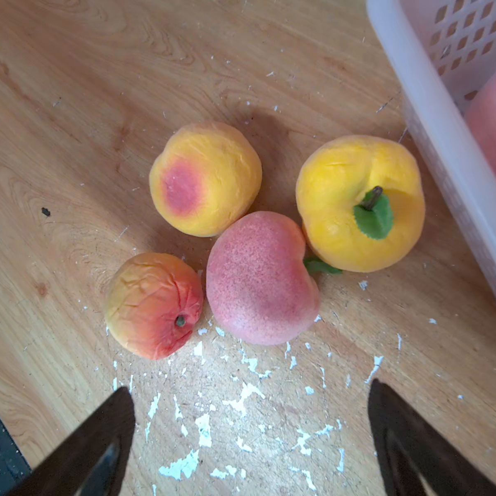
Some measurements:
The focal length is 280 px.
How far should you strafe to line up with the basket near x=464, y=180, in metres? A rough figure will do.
right 0.08

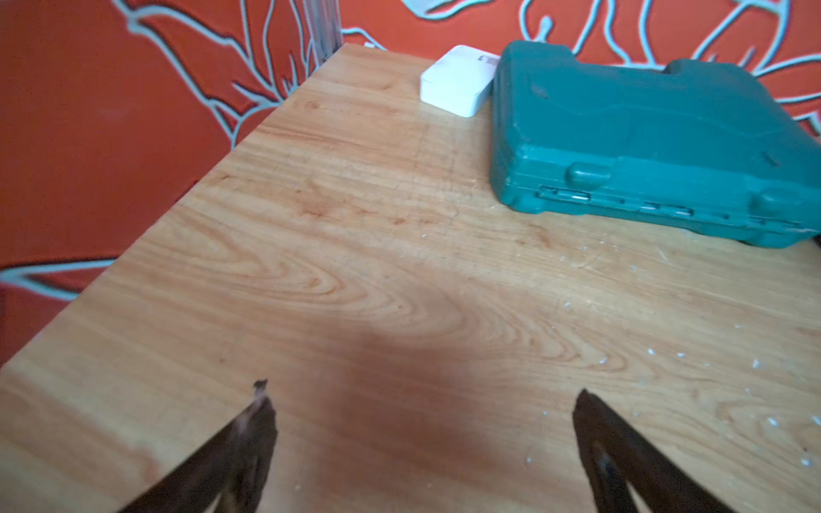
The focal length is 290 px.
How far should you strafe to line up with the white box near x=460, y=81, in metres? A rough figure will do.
right 0.05

